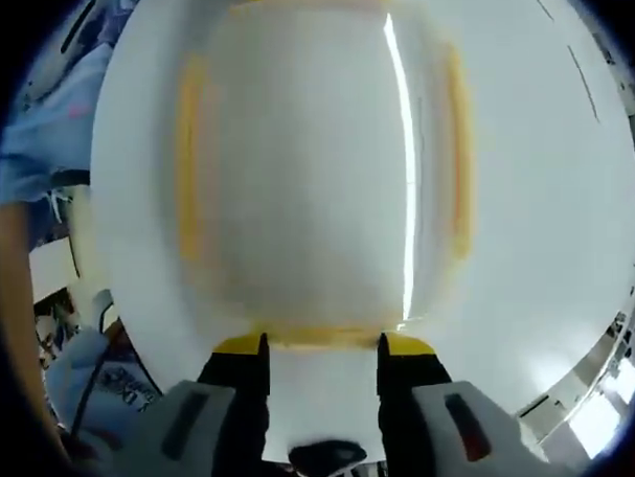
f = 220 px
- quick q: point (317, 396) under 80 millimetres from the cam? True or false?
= False.
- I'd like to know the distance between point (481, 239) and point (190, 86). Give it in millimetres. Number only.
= 198
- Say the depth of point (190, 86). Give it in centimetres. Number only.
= 9.3
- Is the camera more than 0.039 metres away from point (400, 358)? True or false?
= True.
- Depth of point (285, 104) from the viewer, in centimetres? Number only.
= 9.5
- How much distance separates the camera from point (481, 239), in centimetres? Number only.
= 10.5
